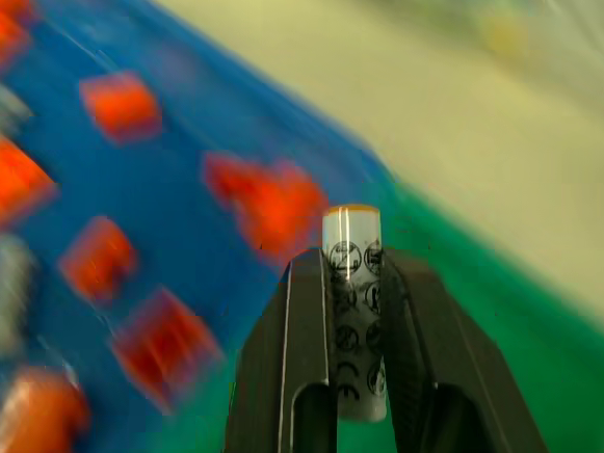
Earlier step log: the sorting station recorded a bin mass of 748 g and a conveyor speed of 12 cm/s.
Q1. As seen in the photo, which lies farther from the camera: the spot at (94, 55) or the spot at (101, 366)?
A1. spot at (94, 55)

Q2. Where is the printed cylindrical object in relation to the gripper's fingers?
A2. It is held between the two dark fingers of the gripper.

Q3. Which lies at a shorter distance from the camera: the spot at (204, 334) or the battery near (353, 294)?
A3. battery near (353, 294)

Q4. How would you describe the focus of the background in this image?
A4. Heavily blurred

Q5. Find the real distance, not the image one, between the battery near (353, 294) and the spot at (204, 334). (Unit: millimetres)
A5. 110

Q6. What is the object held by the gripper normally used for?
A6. It is normally used to supply electrical power to portable devices.

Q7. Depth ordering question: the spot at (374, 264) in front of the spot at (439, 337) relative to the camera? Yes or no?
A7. No.

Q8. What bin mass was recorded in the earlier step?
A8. 748 g

